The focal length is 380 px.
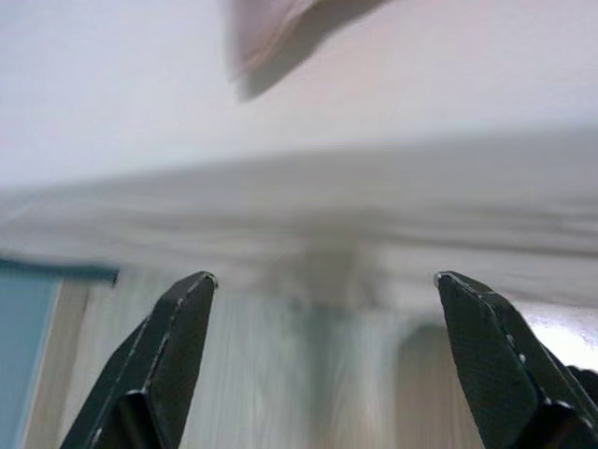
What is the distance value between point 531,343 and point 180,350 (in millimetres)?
72

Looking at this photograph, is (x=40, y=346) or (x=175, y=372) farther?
(x=40, y=346)

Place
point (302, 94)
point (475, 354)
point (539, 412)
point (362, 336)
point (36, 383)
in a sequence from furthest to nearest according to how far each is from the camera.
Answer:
point (36, 383), point (362, 336), point (302, 94), point (475, 354), point (539, 412)

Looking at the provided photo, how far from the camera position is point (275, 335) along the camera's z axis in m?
0.631

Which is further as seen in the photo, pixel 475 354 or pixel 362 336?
pixel 362 336

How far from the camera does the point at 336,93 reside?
15.9 cm

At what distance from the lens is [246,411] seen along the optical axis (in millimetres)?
614

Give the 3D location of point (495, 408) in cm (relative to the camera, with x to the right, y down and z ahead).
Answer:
(4.0, 3.8, 7.8)

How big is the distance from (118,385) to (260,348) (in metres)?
0.599

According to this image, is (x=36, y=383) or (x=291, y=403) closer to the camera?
(x=291, y=403)

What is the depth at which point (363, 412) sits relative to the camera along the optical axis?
1.797ft

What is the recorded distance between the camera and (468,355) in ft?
0.304

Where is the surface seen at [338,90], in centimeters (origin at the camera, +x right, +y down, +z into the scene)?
(1.5, -5.5, 15.8)

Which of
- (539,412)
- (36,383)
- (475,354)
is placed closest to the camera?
(539,412)

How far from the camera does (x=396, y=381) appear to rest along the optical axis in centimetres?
54.0

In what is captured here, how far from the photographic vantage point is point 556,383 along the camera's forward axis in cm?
6.6

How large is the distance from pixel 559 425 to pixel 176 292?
80 millimetres

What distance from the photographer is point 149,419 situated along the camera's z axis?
0.227ft

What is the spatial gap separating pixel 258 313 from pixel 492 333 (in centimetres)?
60.2

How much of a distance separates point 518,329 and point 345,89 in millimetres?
114

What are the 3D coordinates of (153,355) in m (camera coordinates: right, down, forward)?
(-0.028, 0.025, 0.072)

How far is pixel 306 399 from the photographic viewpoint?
22.95 inches
